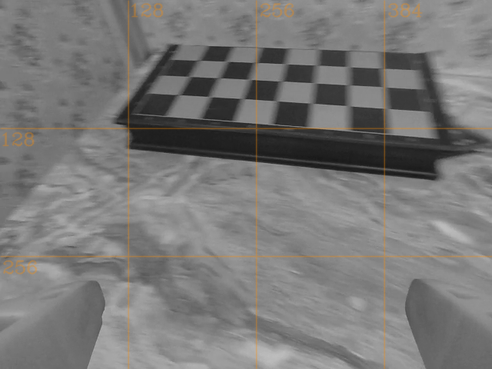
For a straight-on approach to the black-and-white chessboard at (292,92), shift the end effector 5 cm right and 2 cm up.
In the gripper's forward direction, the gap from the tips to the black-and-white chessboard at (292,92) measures 30 cm.
